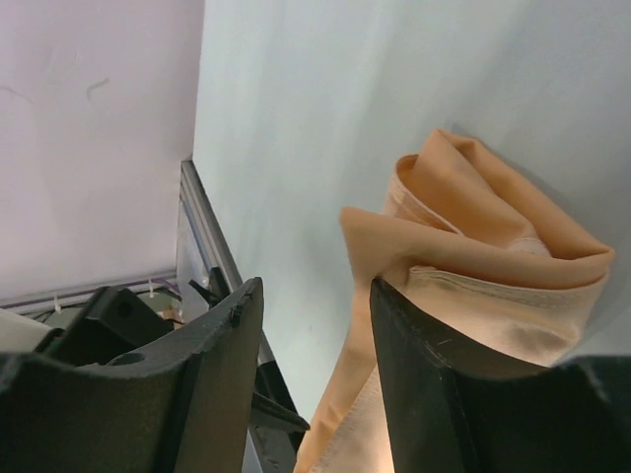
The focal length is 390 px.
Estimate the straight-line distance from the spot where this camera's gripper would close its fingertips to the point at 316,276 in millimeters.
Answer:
139

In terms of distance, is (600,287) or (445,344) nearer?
(445,344)

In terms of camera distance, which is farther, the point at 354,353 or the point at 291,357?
the point at 291,357

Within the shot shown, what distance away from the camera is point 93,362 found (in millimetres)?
176

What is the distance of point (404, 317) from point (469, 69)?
11.3cm

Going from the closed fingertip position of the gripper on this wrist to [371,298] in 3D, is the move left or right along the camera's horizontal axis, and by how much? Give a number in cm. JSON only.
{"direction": "right", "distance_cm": 2.0}

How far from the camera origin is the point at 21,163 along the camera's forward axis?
1.653 ft

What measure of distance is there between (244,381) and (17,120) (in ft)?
1.750

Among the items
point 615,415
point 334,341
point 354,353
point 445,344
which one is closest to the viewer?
point 615,415

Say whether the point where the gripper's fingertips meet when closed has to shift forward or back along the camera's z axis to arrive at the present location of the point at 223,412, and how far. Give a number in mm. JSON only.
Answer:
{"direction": "back", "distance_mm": 65}

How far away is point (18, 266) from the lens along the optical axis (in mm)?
616

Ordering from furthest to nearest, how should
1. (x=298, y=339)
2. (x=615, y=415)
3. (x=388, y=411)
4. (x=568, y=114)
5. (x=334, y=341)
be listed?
(x=298, y=339)
(x=334, y=341)
(x=568, y=114)
(x=388, y=411)
(x=615, y=415)

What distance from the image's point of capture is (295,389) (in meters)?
0.352

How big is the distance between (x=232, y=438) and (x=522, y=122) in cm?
14.1

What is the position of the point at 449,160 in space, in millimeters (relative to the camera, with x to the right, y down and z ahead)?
(51, -32, 153)

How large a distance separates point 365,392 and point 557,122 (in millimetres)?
155

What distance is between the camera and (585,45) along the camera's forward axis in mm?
120

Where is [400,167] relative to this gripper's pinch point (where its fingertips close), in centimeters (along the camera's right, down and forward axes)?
(3.6, -4.8, 1.6)

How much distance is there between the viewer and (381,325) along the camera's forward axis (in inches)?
4.78

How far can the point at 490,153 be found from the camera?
0.151 meters

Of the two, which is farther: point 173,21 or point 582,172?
point 173,21

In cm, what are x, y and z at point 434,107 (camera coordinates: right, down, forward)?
(5.2, -6.0, 17.4)

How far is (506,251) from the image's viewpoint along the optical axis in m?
0.125

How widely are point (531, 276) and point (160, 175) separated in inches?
23.61

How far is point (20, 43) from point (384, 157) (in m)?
0.445

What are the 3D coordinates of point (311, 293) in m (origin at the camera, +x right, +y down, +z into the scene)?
(-0.007, 0.042, 0.300)

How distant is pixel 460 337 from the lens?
0.286ft
